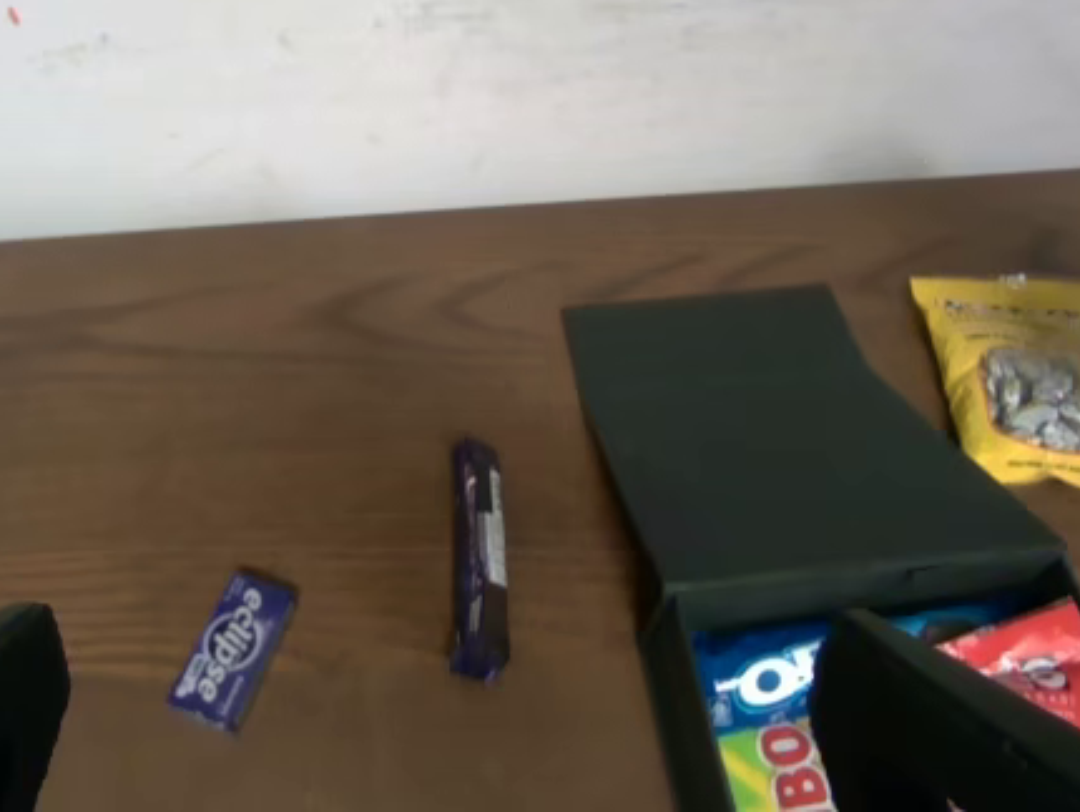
Query: If y coordinates were measured upward from the bottom edge of the photo, which of the small blue Eclipse gum packet at <214, 690> or the yellow snack packet at <1041, 426> would have the smaller y?
Result: the small blue Eclipse gum packet
Query: Is the red snack packet at <1036, 652> lost if only the right half of the frame is kept?
Result: no
Query: To drag a selection box from the center of the yellow snack packet at <1041, 426> to the center of the small blue Eclipse gum packet at <214, 690> in top-origin pixel coordinates, would the y displacement be positive or negative?
Result: positive
Query: In normalised coordinates running from -1 at the right edge to +1 at the left edge, is the yellow snack packet at <1041, 426>'s horizontal coordinate positive or negative?
Result: negative
Query: After a pan to centre the small blue Eclipse gum packet at <214, 690> that stops halfway, on which side of centre does the small blue Eclipse gum packet at <214, 690> remain, left or right?
Result: left
Query: Which side of the small blue Eclipse gum packet at <214, 690>, right or left from the camera's view, is farther from the red snack packet at <1036, 652> for a hand to reach in?
Result: left
